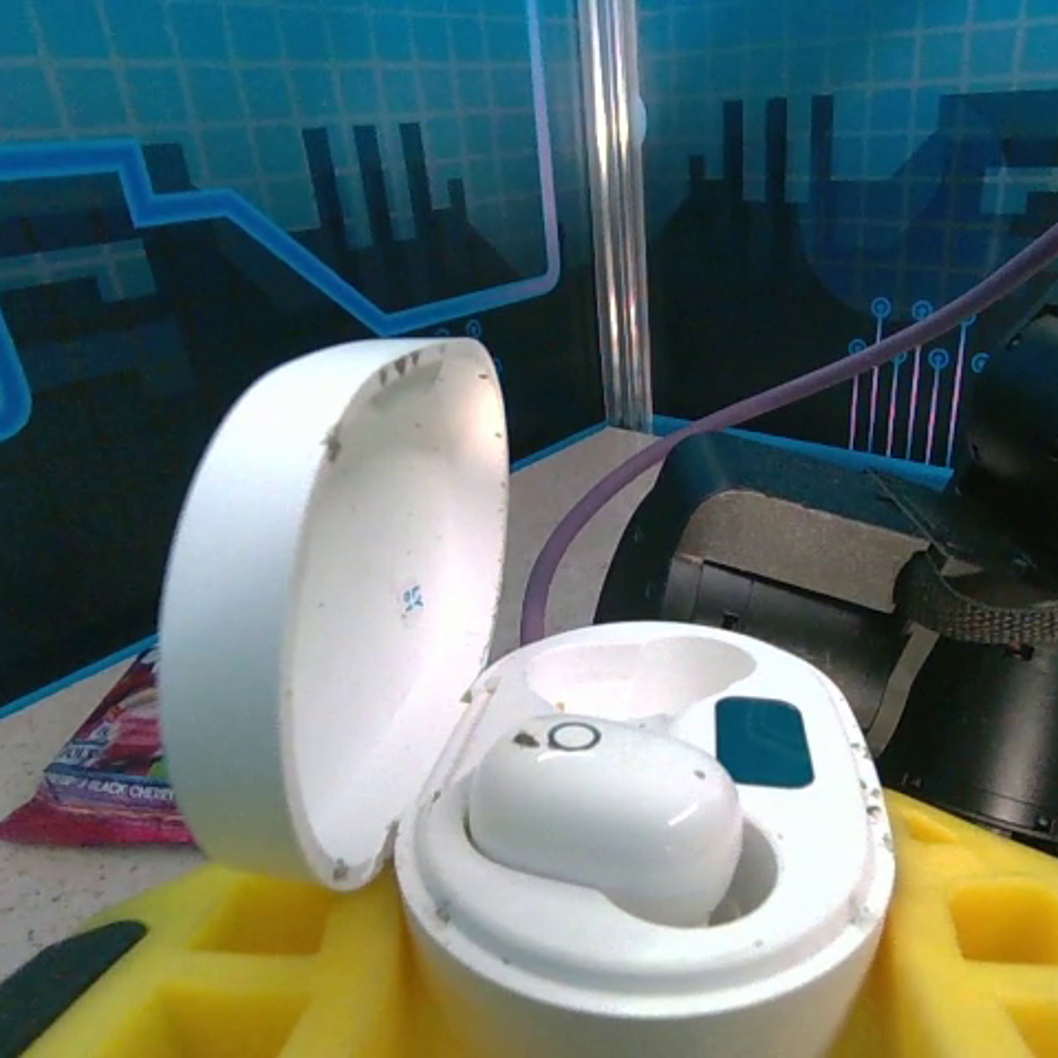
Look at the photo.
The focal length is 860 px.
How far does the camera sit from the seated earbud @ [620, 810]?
2.3 inches
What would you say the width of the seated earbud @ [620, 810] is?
0.5 inches
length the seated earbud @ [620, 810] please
0.8 inches
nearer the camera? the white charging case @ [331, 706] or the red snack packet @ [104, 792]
the white charging case
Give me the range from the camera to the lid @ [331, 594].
2.5 inches
